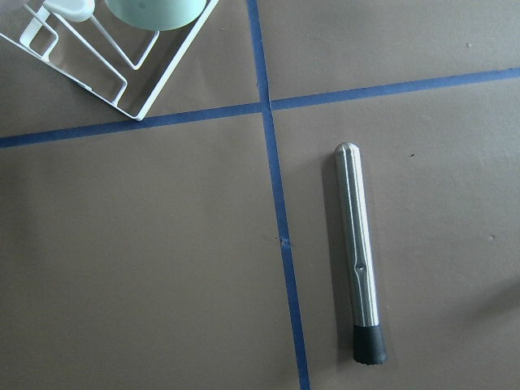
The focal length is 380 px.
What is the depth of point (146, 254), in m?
0.37
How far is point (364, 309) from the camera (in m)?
0.35
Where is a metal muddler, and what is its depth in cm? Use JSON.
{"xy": [369, 340], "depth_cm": 35.4}
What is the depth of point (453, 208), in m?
0.37
